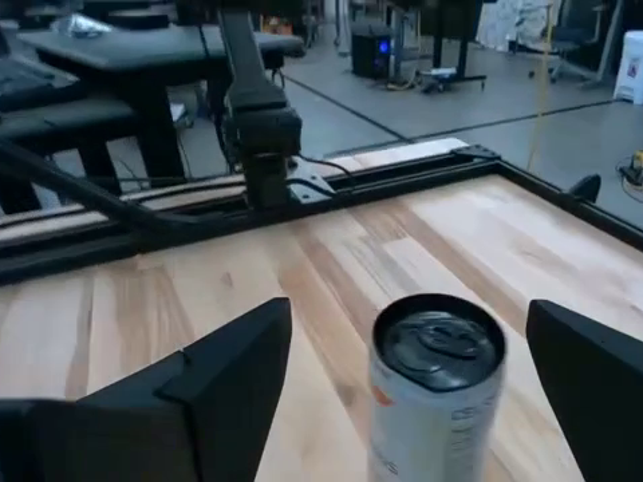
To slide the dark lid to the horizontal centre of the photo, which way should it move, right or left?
left

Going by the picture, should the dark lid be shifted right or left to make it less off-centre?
left

